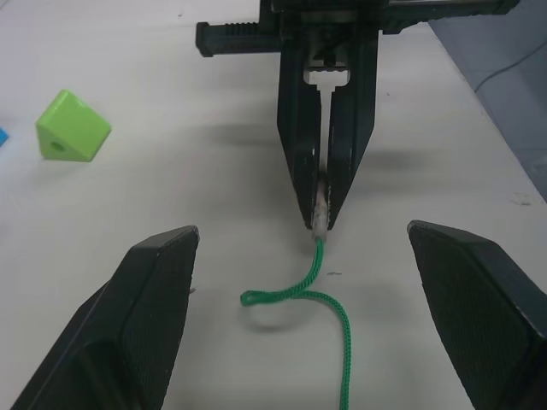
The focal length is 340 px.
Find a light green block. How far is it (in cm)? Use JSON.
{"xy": [72, 128], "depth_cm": 18.8}
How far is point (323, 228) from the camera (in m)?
0.123
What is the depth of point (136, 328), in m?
0.061
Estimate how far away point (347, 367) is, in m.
0.117
